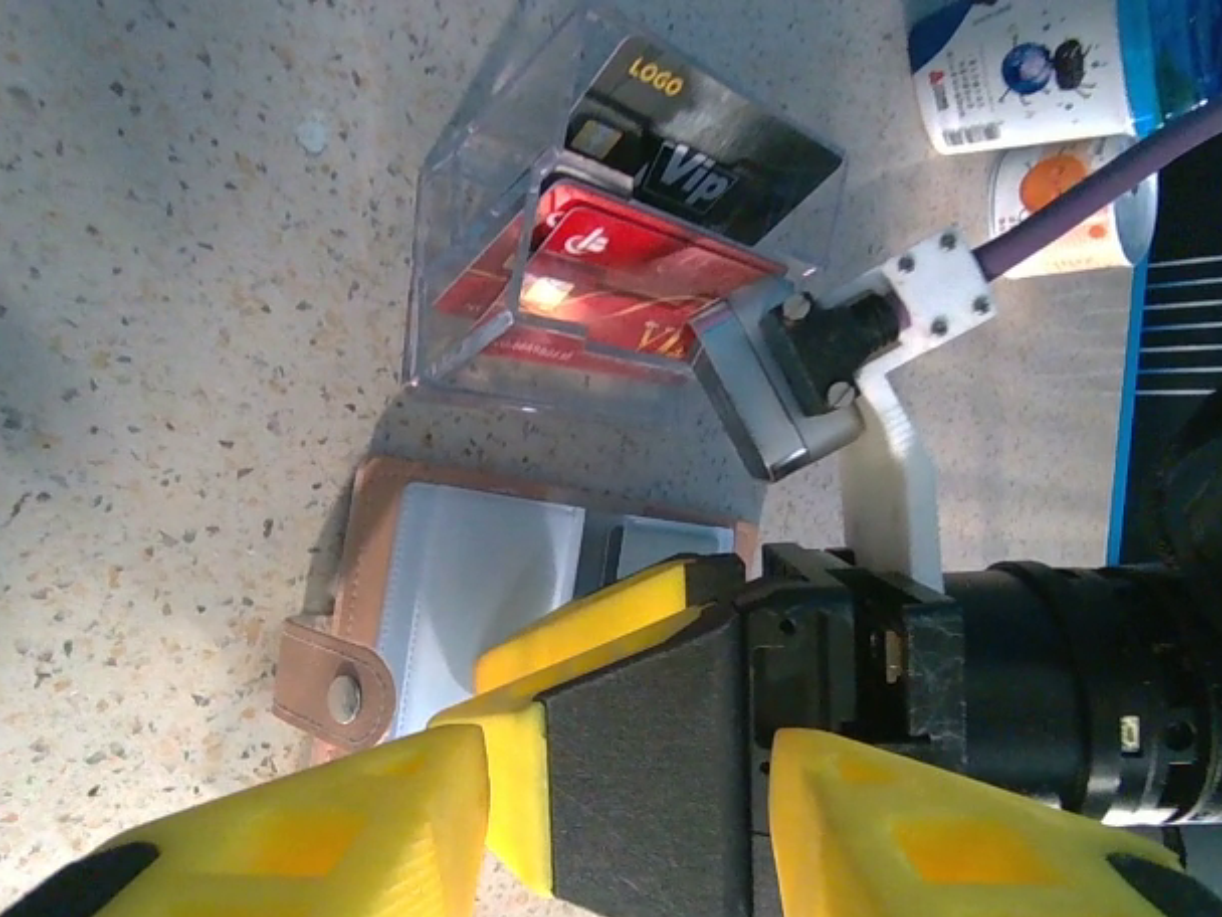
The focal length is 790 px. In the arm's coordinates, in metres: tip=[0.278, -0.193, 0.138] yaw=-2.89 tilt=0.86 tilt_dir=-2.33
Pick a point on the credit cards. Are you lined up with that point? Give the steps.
Credit cards: pixel (599, 282)
Where the gripper would land if lowered straight down: (254, 603)
Error right in the picture: about 0.075 m
Error up in the picture: about 0.080 m
Picture right, in the arm's axes = (cos(yaw), sin(yaw)) = (cos(-2.89), sin(-2.89)) = (-0.969, -0.249)
Picture up, in the arm's axes = (-sin(yaw), cos(yaw)) = (0.249, -0.969)
Move = error right * picture right + error up * picture up = 0.075 * (-0.969, -0.249) + 0.080 * (0.249, -0.969) = (-0.053, -0.096) m
New position = tip + move = (0.278, -0.193) + (-0.053, -0.096) = (0.225, -0.289) m
Distance to move = sqrt((-0.053)^2 + (-0.096)^2) = 0.110 m
Lined up (within 0.02 m)? 0.110 >= 0.02, so no
